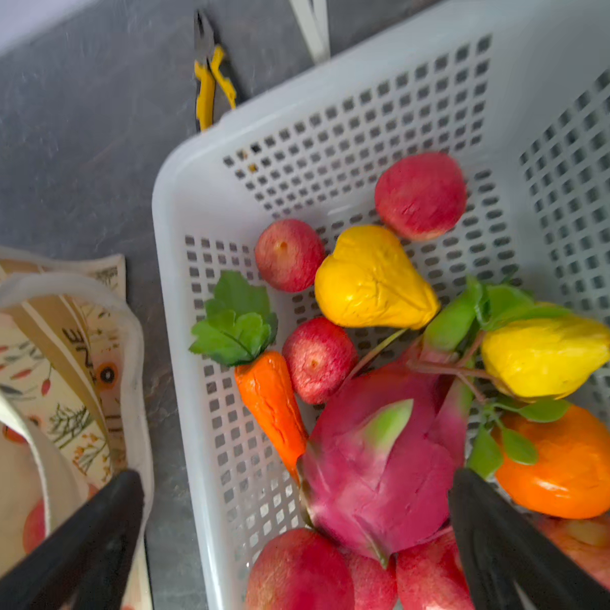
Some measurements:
To find the dragon fruit at pixel <379, 462> in the image after spotting the carrot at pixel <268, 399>, should I look right or left?
right
Which answer, right or left, is the true side of the gripper where the dragon fruit at pixel <379, 462> sits in the camera view?
right
